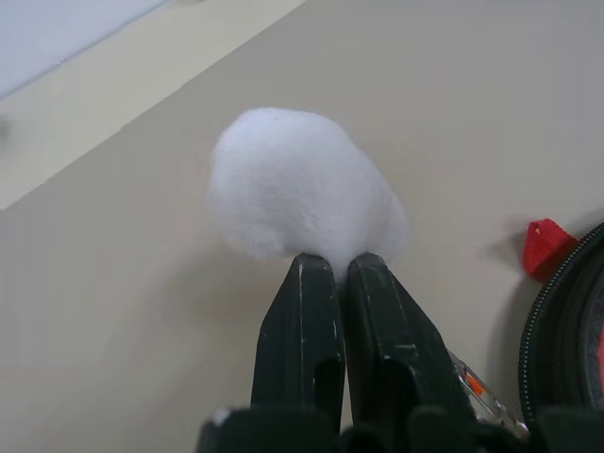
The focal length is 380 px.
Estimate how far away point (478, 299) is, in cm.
15.8
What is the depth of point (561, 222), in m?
0.169
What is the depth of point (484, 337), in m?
0.150
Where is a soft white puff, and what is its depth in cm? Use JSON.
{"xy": [294, 188], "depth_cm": 8.9}
